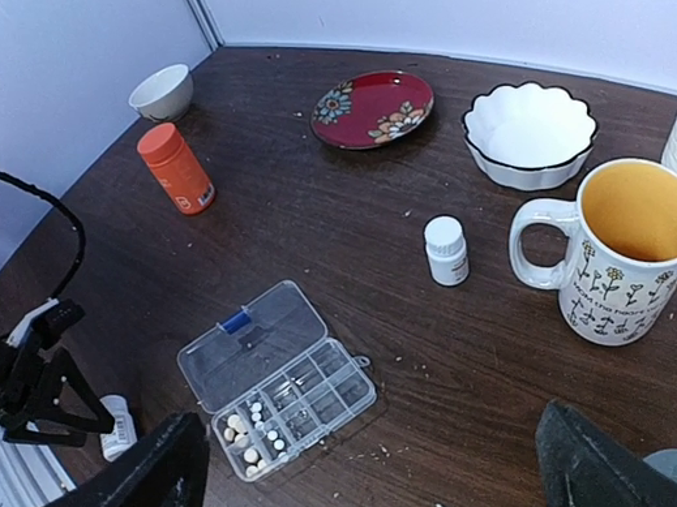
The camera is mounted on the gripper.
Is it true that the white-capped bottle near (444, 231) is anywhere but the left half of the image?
yes
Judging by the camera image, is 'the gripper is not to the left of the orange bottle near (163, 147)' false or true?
true
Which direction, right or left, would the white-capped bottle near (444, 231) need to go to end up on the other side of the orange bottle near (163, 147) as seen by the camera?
left
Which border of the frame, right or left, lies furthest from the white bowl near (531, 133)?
left
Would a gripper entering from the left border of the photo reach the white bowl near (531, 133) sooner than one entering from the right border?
no
